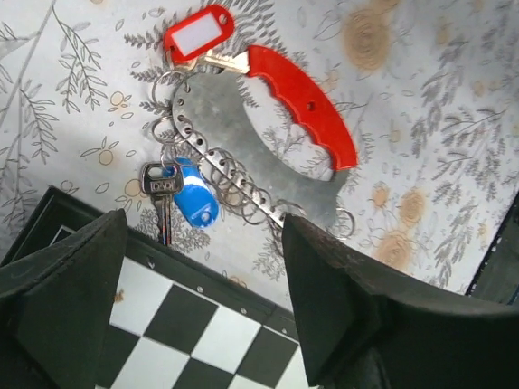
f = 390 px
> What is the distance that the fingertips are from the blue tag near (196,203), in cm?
9.5 centimetres
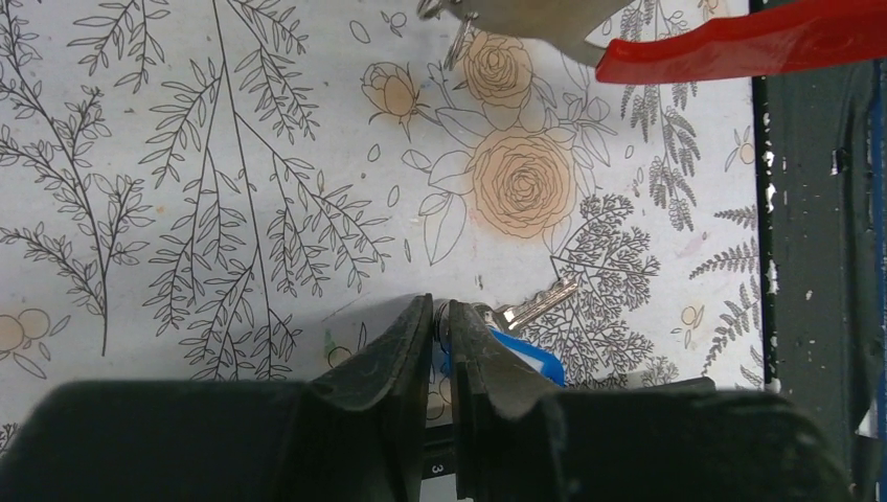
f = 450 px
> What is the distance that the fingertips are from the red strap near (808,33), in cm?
11.9 centimetres
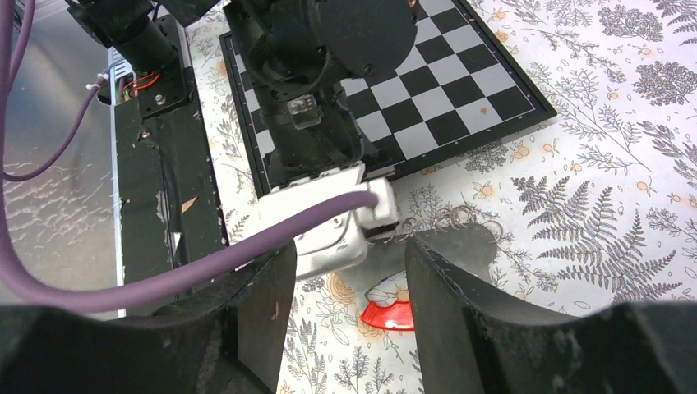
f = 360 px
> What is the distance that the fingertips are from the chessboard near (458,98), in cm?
29.0 centimetres
